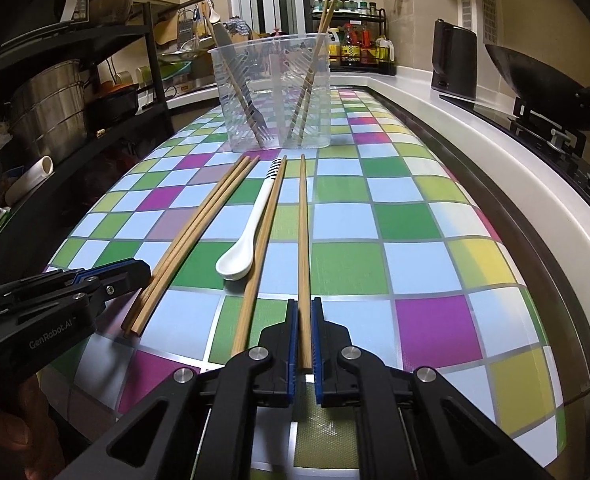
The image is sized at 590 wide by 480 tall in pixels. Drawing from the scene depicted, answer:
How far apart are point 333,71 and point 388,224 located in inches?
45.73

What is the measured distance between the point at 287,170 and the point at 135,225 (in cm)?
17.6

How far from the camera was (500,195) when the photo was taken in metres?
0.186

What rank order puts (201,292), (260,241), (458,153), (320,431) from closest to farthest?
(320,431) < (201,292) < (260,241) < (458,153)

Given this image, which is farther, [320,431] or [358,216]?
[358,216]

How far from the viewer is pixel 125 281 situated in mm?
123

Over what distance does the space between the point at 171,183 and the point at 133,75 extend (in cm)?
128.9

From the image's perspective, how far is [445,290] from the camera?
127 millimetres

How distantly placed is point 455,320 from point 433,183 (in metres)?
0.155

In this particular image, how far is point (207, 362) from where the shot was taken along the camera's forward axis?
0.112 metres

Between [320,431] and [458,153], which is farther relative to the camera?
[458,153]

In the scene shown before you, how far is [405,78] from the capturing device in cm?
79.1

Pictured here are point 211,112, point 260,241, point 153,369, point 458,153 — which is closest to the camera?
point 153,369

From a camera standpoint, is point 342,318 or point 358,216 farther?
point 358,216

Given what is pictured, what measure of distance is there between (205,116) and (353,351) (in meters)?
0.638

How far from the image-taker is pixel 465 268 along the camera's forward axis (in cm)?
13.5

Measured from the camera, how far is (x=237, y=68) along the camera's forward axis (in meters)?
0.242

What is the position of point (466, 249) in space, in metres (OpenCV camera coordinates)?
(0.126, 0.006, 0.147)

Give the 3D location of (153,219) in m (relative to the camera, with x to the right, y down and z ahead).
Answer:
(-0.144, -0.021, 0.218)

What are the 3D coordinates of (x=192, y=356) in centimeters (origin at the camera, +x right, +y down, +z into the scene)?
(-5.7, 6.3, 11.5)

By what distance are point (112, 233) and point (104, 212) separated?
0.215ft

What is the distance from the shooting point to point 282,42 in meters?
0.214

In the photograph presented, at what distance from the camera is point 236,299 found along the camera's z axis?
14.2 cm
